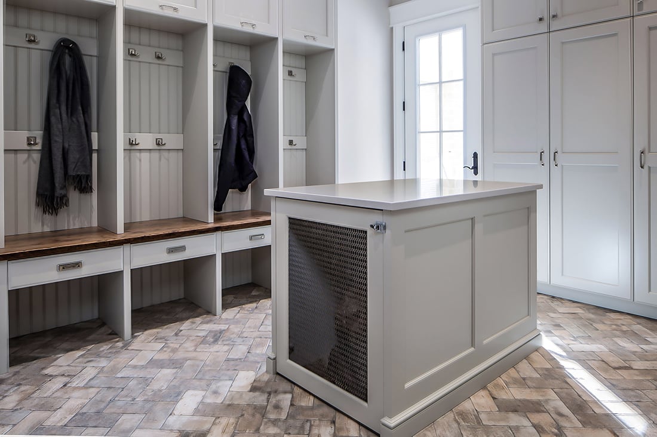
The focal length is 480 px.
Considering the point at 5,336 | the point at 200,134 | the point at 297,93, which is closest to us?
the point at 5,336

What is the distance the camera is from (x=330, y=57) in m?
3.95

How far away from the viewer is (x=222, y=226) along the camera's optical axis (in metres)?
3.12

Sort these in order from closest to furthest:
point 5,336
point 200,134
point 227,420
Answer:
point 227,420 < point 5,336 < point 200,134

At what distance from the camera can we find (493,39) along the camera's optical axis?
3537 mm

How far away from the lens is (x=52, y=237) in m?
2.68

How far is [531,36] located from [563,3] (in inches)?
10.3

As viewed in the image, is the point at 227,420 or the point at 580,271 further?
the point at 580,271

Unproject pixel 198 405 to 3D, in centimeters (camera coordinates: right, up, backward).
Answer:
(-55, -78, -203)

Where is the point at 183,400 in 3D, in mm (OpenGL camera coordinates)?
(-622, -778, -2072)

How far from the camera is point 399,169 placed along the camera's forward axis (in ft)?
14.7

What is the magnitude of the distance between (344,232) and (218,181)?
180 centimetres

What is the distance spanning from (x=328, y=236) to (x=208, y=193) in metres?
1.47

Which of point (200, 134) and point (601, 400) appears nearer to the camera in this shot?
point (601, 400)

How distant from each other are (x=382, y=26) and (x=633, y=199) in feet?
8.25

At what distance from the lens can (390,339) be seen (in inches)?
68.1

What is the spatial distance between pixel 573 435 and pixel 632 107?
2107mm

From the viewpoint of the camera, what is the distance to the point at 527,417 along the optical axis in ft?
6.28

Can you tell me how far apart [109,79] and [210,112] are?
2.04ft

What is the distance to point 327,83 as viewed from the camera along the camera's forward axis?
4.00 m

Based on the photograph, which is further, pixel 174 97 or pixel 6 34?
pixel 174 97

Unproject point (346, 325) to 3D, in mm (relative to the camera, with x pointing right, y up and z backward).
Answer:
(73, -427, -1929)

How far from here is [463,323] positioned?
207cm
